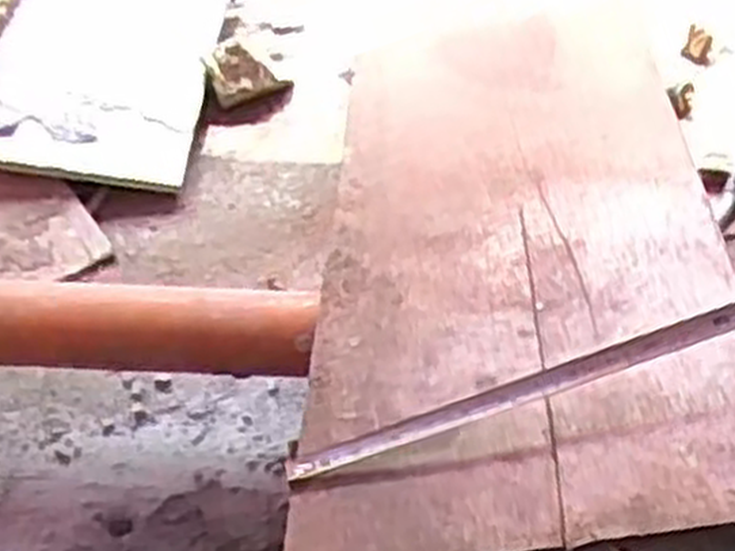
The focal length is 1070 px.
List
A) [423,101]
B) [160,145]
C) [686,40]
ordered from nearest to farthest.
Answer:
[423,101], [160,145], [686,40]

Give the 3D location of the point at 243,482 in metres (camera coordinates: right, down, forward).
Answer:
(-0.120, 0.203, 1.051)

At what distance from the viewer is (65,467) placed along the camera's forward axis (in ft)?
3.49

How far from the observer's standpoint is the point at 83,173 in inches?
50.79

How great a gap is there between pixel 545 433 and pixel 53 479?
0.55 meters

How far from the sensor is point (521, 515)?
0.65 metres

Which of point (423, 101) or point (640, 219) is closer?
point (640, 219)

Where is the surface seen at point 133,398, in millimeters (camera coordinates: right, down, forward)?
(-235, 126, 1103)

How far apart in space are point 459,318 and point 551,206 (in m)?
0.16

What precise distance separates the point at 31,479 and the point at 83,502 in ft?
0.20

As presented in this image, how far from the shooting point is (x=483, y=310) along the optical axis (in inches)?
33.07

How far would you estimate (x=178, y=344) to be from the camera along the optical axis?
0.99m

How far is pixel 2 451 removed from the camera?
3.535 ft

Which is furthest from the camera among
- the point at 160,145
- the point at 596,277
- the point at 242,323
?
the point at 160,145

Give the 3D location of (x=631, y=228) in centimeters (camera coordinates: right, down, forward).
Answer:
(21.8, -3.8, 87.2)

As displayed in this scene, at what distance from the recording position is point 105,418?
1096mm

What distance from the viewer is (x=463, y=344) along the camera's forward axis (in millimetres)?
811

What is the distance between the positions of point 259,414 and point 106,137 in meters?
0.42

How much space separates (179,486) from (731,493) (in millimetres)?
589

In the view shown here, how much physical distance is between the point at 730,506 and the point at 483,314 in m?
0.27

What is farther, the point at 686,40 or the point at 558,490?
the point at 686,40

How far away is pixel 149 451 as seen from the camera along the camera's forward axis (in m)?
1.07
